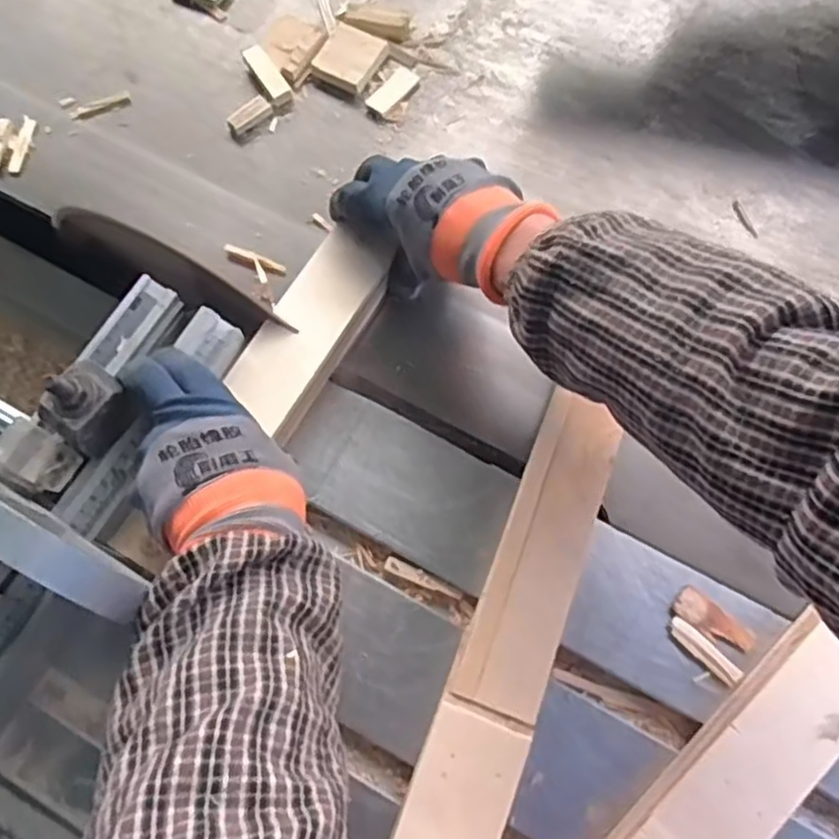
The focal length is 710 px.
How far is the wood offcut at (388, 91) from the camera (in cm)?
59.8
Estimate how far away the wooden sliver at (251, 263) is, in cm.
54.6
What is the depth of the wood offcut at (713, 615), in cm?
45.0
